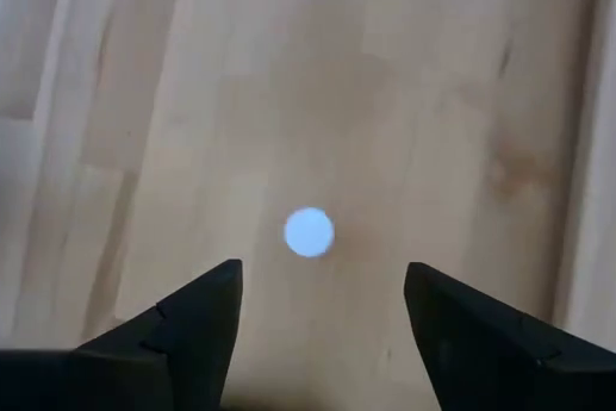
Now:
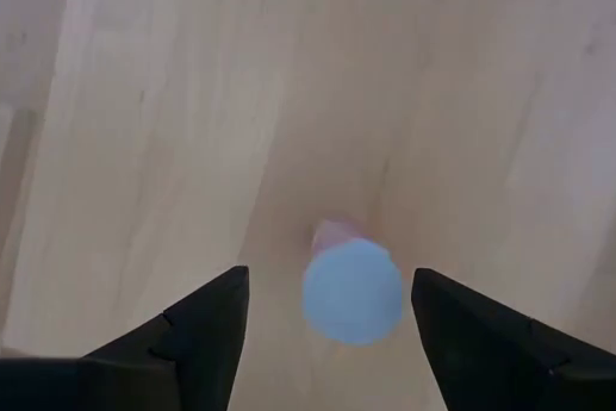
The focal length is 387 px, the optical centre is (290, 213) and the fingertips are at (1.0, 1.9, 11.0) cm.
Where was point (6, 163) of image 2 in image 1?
[119, 203]
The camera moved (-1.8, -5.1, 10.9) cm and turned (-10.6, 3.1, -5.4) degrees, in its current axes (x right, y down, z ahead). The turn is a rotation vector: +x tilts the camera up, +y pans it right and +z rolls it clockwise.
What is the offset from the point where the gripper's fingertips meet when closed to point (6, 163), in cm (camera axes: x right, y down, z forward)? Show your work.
Same point in image 1: (119, 203)
Lens distortion: small
Corrected for the turn = (119, 203) rotated by (10.6, -3.1, 5.4) degrees = (94, 111)
Parallax in x = 94 − 6 = 88 px
Pixels from centre = 94 − 290 = -196 px
Depth = (focal length × move right − pixels from centre × move ahead) / parallax = (387 × (-1.8) − (-196) × 10.9) / 88 = (-696.6 − (-2136.4)) / 88 = 1439.8 / 88 = 16.4 cm
Right of the camera ≈ -12.2 cm
Down from the camera ≈ -2.1 cm
Offset = (right, down, depth) − fingertips = (-12.2, -2.1, 16.4) − (1.0, 1.9, 11.0) = (-13.2, -4.0, 5.4) cm
Is that point where the fingertips would close? no
